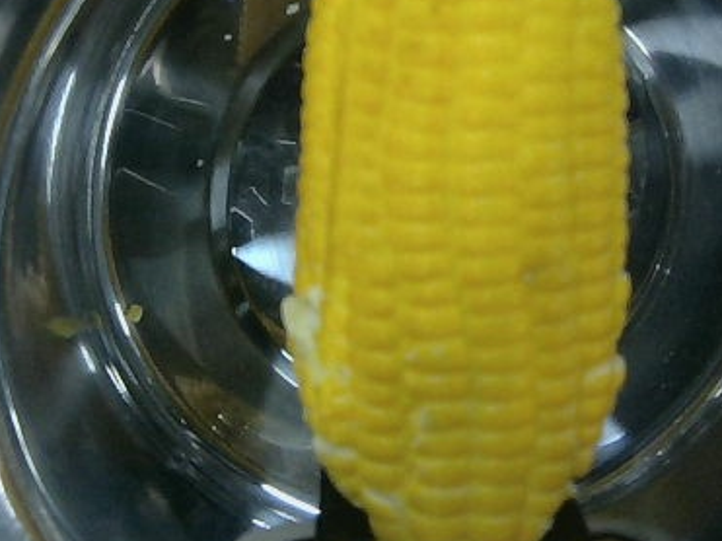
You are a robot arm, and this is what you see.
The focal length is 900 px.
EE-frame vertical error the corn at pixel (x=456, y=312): 43 mm up
